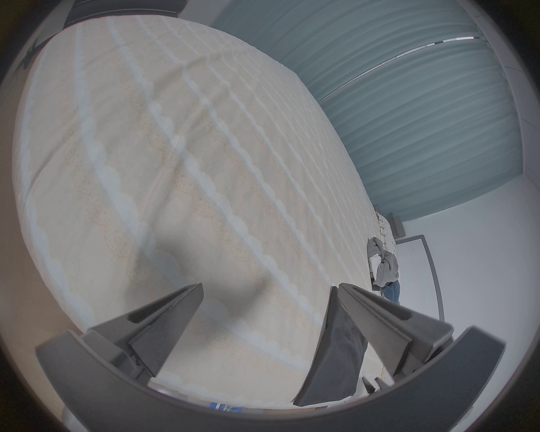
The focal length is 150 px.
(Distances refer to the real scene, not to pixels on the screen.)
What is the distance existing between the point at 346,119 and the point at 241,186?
58.80 inches

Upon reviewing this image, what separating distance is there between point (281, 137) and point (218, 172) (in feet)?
0.630

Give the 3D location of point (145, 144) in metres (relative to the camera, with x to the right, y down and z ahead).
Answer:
(-0.116, -0.068, 0.102)

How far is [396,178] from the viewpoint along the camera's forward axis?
121.8 cm

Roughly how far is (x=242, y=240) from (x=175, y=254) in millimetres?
69

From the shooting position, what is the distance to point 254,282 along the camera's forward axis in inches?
5.70

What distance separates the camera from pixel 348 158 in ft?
3.068

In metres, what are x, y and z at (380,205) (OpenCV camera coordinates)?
(1.336, -0.132, 1.502)

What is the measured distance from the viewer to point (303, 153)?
332 millimetres

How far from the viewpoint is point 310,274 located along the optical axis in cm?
21.8

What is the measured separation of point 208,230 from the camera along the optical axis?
12.8 cm

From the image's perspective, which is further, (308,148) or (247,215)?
(308,148)

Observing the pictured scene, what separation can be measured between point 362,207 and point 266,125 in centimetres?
70.0

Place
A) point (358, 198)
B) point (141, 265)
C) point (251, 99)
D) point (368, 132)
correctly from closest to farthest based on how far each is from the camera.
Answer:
point (141, 265) < point (251, 99) < point (358, 198) < point (368, 132)

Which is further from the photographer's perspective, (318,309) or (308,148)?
(308,148)

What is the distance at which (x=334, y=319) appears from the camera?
0.209 m

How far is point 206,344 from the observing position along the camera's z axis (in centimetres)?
9.1

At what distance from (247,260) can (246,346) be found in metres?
0.089

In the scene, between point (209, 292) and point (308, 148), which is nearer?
point (209, 292)

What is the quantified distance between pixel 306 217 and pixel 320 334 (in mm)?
204

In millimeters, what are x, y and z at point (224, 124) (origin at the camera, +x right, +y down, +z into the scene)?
(-63, -130, 179)

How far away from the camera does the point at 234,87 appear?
0.220 metres

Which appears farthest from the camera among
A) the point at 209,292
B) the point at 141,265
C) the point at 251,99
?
the point at 251,99
